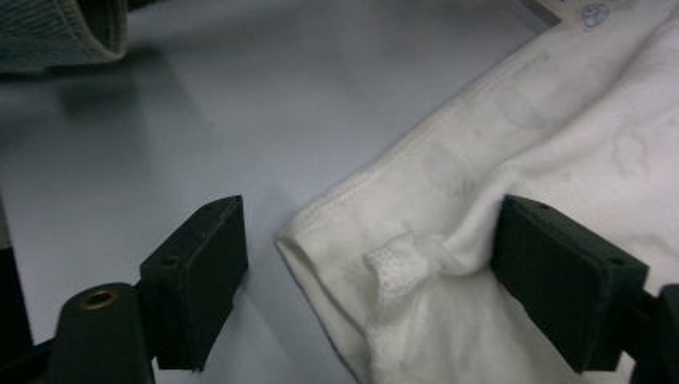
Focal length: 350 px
How far is the spot at [425, 104] from me, looking through this camera?
(A) 0.13 meters
(B) 0.25 meters
(C) 0.07 meters

(A) 0.13 meters

I'd like the distance from the camera to the spot at [399, 71].
(A) 0.40 meters
(B) 0.14 meters
(C) 0.28 meters
(D) 0.20 meters

(B) 0.14 meters

Depth of the spot at [343, 130] from the viewer?
(A) 0.13 meters
(B) 0.08 meters
(C) 0.05 meters
(D) 0.21 meters

(A) 0.13 meters

In terms of distance from the camera, does the spot at [473, 264] exceed the spot at [473, 181]?
(A) Yes
(B) No

(B) No

The spot at [518, 343] vs the spot at [345, 234], which is nearer the lens?
(A) the spot at [518, 343]
(B) the spot at [345, 234]

(A) the spot at [518, 343]

How far is the spot at [425, 104] to the spot at [518, 343]?
(A) 0.18 meters
(B) 0.08 meters
(C) 0.39 meters

(B) 0.08 meters

Can you estimate how far the spot at [345, 234] is from the spot at [473, 264]?
(A) 0.04 meters
(B) 0.07 meters

(A) 0.04 meters

